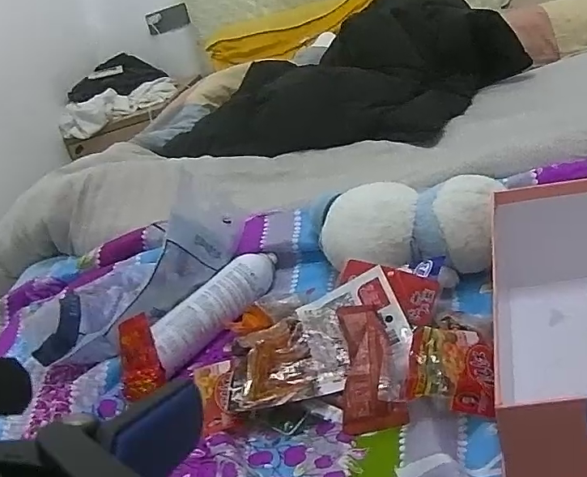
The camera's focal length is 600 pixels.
<question>So which is further, the surface at (46, 55) or the surface at (108, 35)?</question>
<answer>the surface at (108, 35)</answer>
<question>What's the distance from my viewpoint to the surface at (273, 25)?</question>
<answer>around 1.91 m</answer>
<question>I want to know how far the surface at (273, 25) is from the surface at (108, 35).</question>
<answer>around 0.76 m</answer>
<question>From where this photo was taken, how far away is the surface at (309, 134)?</question>
<answer>around 0.98 m</answer>
<question>the depth at the surface at (439, 86)?</question>
<answer>around 1.03 m</answer>
<question>Estimate how far from the lens the surface at (348, 134) is.</question>
<answer>around 0.97 m</answer>
<question>How far away from the viewer does the surface at (264, 2) sit?</question>
<answer>around 1.98 m</answer>
